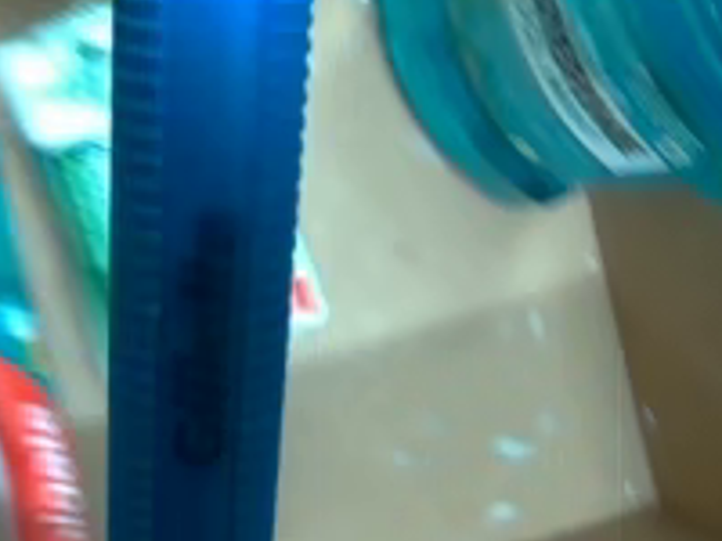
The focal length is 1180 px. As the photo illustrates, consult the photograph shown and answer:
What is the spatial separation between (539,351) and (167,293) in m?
0.288

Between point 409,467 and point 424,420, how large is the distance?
14 millimetres

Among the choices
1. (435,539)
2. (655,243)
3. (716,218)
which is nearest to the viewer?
(716,218)

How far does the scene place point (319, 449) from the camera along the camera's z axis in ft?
1.069

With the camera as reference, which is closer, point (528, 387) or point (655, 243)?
point (655, 243)

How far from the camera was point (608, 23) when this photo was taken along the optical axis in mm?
226

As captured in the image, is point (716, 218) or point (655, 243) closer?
point (716, 218)

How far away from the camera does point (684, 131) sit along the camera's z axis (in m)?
0.224

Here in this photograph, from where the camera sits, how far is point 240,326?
0.064 meters

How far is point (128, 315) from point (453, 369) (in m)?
0.276

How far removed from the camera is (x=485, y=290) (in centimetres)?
33.9

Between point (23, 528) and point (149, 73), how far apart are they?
0.810 ft

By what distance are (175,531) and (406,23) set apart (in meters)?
0.257

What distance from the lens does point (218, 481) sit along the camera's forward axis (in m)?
0.066

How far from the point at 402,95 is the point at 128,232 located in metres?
0.271

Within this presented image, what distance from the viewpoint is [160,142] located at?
61 mm

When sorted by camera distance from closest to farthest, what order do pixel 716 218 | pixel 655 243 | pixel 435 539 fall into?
pixel 716 218
pixel 655 243
pixel 435 539

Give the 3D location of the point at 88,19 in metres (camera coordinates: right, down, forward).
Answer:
(-0.070, -0.064, 0.296)

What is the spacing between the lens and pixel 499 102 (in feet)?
0.932

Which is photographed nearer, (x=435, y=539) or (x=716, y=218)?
(x=716, y=218)

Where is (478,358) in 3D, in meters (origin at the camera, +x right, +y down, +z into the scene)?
(0.031, 0.025, 0.339)

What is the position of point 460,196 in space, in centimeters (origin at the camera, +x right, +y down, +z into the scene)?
(2.6, -2.0, 33.6)

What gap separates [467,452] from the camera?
13.32 inches
